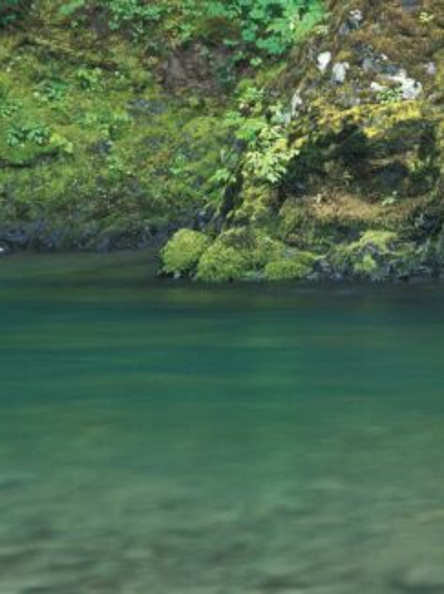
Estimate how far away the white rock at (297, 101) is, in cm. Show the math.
Edges: (299, 91), (291, 115)
Actual size ~ 35.7 cm
Size in the image = sqrt((299 - 291)**2 + (115 - 91)**2) = 25 px
Focal length ~ 1440 px
Distance = focal length * actual size / size in the image = 1440 * 35.7 / 25 = 2056.3 cm
